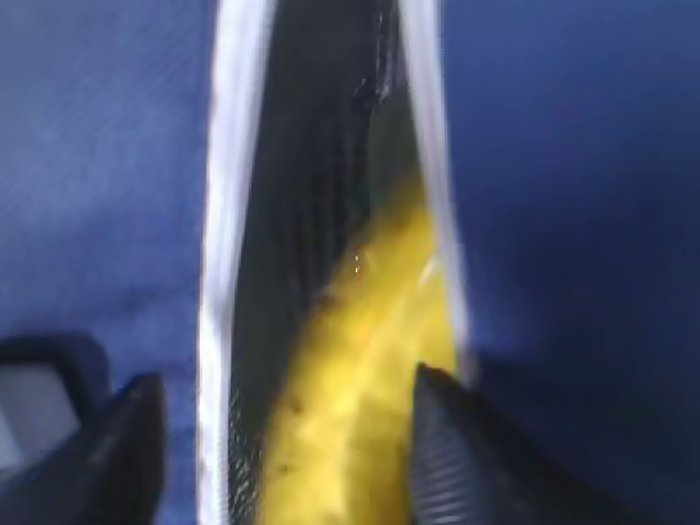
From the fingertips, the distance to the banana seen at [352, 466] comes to 1.6 centimetres.
